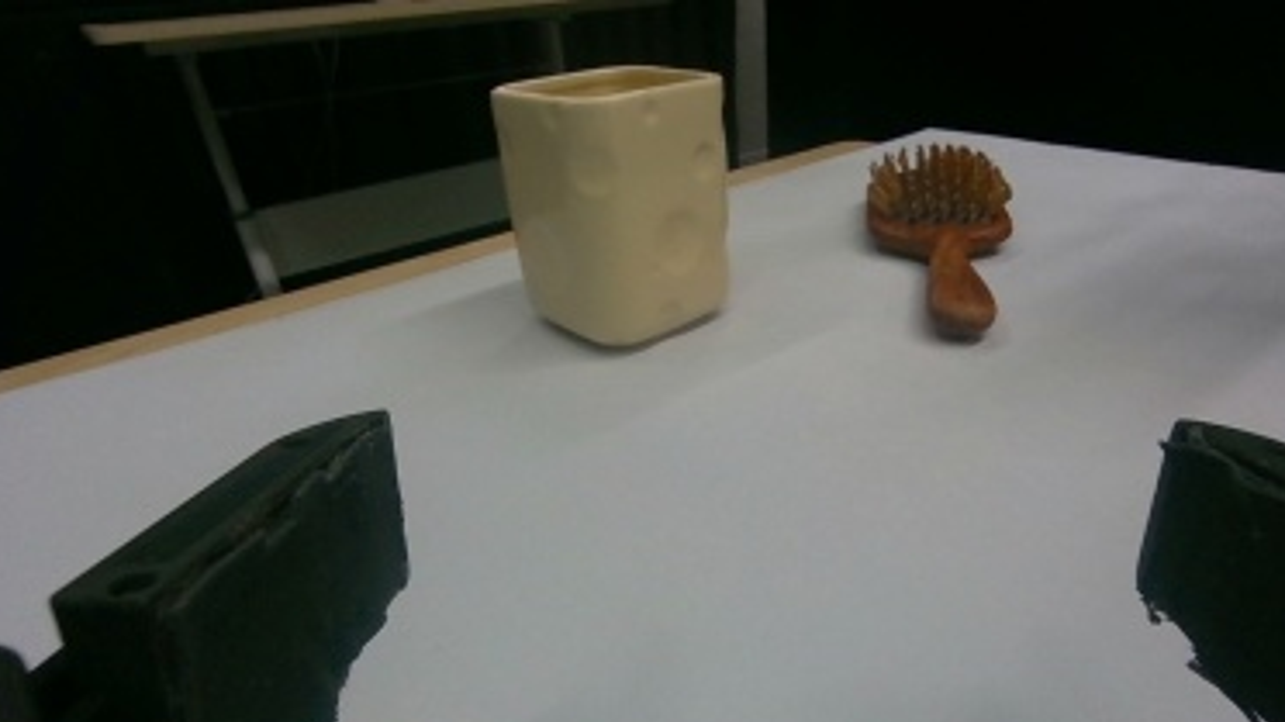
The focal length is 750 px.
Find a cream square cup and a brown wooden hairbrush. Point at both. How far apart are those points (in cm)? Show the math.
Cream square cup: pixel (616, 205), depth ≈ 30.6 cm
Brown wooden hairbrush: pixel (937, 233), depth ≈ 41.4 cm
Gap in the image plane ≈ 16.7 cm
Depth gap = 41.4 − 30.6 = 10.8 cm
Distance = √(gap in the image plane² + depth gap²) = √(16.7² + 10.8²) = 19.9 cm
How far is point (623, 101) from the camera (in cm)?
28.9
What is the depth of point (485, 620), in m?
0.208
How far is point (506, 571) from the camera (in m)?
0.224
